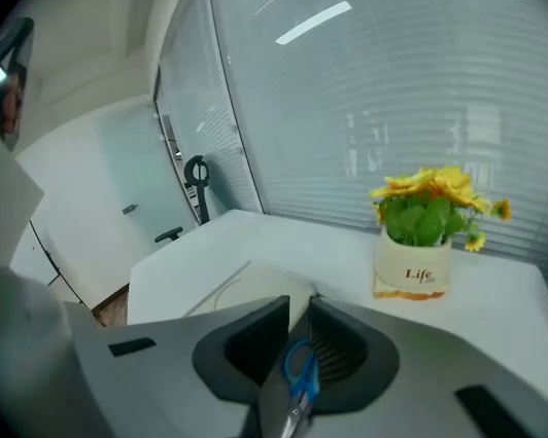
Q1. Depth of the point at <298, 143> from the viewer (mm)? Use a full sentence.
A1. The point at <298, 143> has a depth from the camera of 408 mm.

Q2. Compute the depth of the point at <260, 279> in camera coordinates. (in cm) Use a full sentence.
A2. The camera is separated from the point at <260, 279> by 22.2 cm.

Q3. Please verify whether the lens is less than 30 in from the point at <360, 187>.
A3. Yes.

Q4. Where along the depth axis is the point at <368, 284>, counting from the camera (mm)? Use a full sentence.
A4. Relative to the camera, the point at <368, 284> sits at a depth of 225 mm.

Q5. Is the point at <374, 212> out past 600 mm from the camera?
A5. No.

